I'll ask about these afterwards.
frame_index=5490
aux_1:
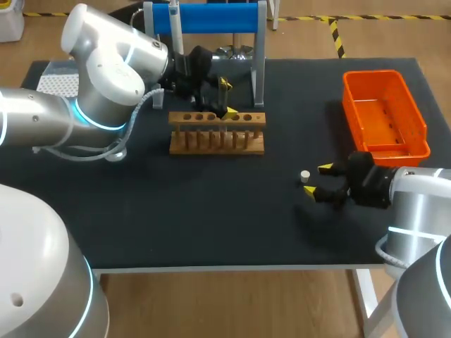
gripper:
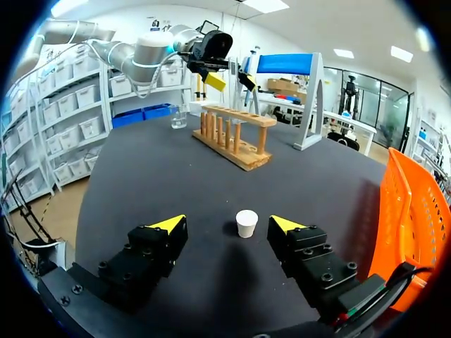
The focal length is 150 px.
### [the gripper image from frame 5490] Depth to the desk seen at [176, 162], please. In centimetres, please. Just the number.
28

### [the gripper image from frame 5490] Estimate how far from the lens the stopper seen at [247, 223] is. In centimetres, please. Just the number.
13

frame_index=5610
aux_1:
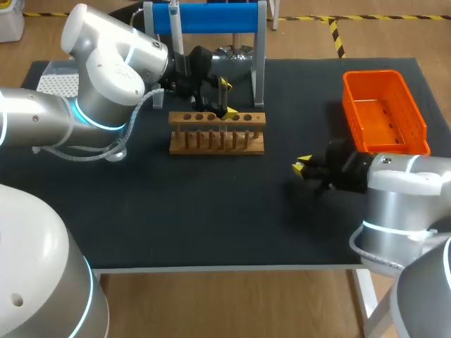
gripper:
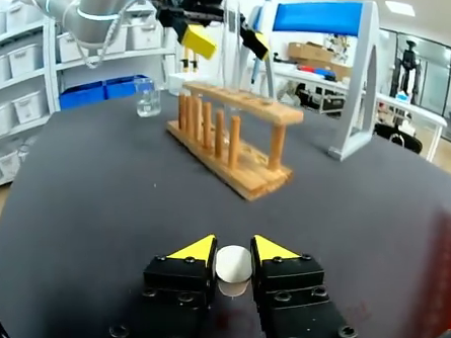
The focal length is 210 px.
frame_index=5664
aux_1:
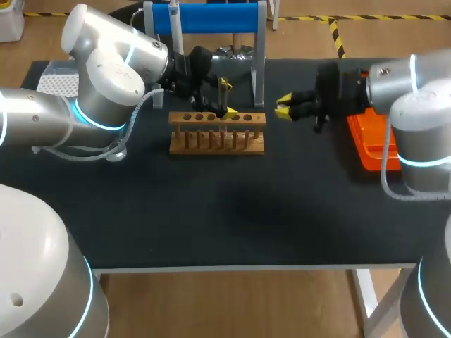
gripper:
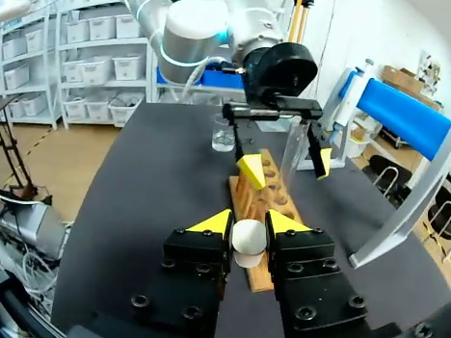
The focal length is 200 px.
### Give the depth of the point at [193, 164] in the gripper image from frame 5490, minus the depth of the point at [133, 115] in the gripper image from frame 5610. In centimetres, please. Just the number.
-19

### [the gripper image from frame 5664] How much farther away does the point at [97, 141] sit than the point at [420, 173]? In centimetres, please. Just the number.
59

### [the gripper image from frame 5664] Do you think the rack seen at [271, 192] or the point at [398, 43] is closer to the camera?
rack seen at [271, 192]

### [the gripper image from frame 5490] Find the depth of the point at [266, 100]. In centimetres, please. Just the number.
210

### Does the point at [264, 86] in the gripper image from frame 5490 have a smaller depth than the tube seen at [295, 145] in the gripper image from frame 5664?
no

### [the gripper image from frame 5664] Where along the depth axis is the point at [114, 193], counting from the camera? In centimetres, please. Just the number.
36

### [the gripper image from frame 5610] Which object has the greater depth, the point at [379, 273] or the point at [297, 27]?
point at [297, 27]

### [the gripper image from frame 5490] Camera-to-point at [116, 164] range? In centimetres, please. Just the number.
27

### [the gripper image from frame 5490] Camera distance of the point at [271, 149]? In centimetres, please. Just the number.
34

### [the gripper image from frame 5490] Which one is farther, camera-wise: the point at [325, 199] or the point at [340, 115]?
point at [340, 115]

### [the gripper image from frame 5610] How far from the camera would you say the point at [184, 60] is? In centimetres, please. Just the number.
167

